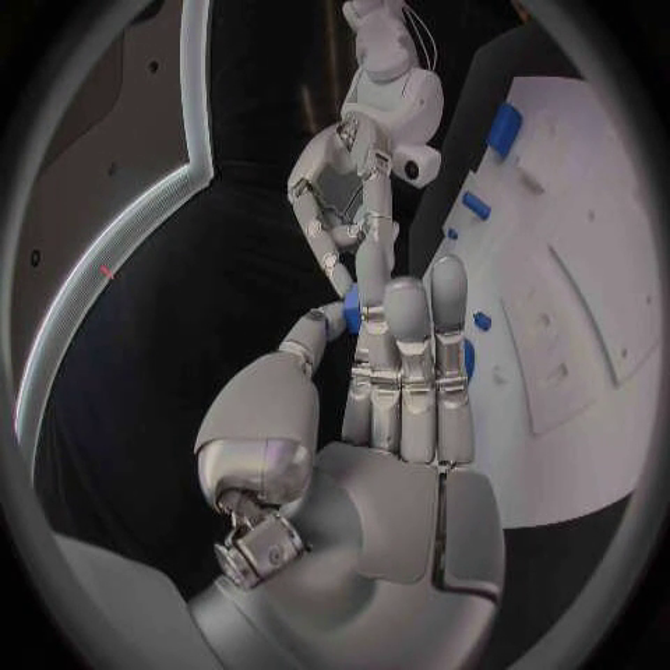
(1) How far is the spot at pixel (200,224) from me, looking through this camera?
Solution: 36.0 inches
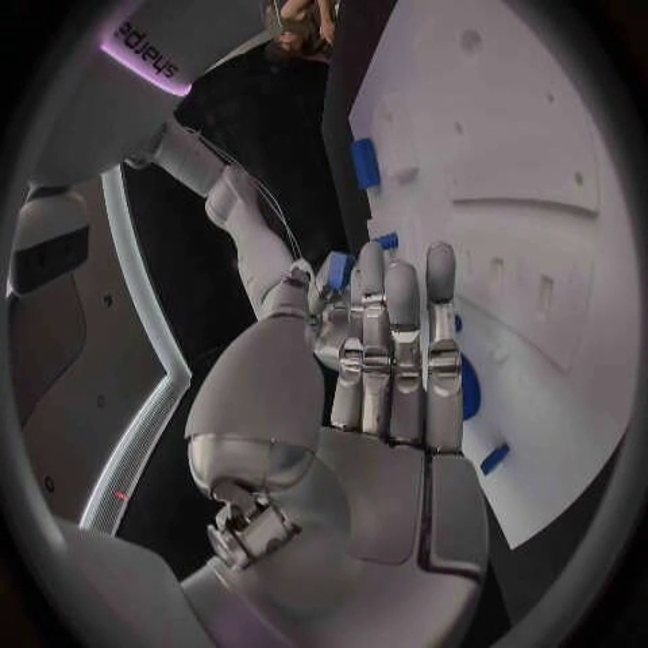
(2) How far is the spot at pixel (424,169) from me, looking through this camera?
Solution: 4.9 inches
